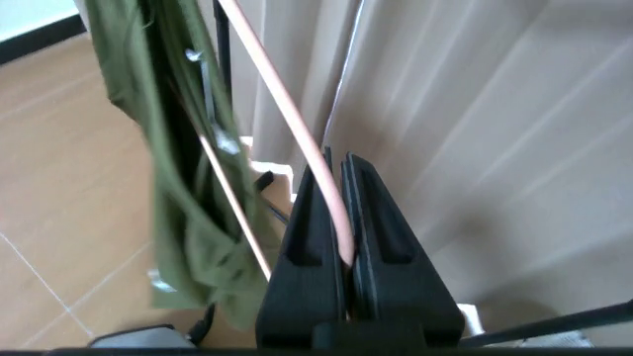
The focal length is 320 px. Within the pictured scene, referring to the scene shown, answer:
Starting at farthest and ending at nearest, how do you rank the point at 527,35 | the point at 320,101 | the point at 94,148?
the point at 94,148 > the point at 320,101 > the point at 527,35

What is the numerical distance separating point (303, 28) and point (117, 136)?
2.932 ft

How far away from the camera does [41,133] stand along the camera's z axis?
45.58 inches

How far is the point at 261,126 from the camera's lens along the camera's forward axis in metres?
1.10

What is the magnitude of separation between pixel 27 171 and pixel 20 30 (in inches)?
27.28

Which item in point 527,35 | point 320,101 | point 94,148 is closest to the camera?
point 527,35

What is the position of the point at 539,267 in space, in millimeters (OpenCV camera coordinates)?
(535, 214, 750)

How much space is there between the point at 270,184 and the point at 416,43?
0.74 metres

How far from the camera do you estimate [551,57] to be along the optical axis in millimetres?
485

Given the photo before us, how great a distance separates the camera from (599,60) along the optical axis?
45.9 centimetres

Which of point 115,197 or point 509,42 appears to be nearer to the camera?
point 509,42

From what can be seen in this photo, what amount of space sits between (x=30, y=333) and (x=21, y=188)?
0.48 metres

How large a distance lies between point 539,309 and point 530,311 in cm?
3.0

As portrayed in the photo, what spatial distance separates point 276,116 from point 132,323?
0.75 meters

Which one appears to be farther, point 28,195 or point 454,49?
point 28,195

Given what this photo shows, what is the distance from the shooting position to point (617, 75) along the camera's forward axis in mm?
463

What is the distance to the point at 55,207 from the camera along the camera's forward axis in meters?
1.04

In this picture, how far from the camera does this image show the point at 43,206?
1.04m

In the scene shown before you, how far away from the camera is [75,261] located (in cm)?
97.8

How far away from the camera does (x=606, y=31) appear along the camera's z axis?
16.92 inches

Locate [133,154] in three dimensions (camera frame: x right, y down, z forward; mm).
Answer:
(-661, -84, 1161)

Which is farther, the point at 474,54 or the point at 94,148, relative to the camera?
the point at 94,148

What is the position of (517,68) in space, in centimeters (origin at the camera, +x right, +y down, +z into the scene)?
(33.5, -17.9, 52.1)
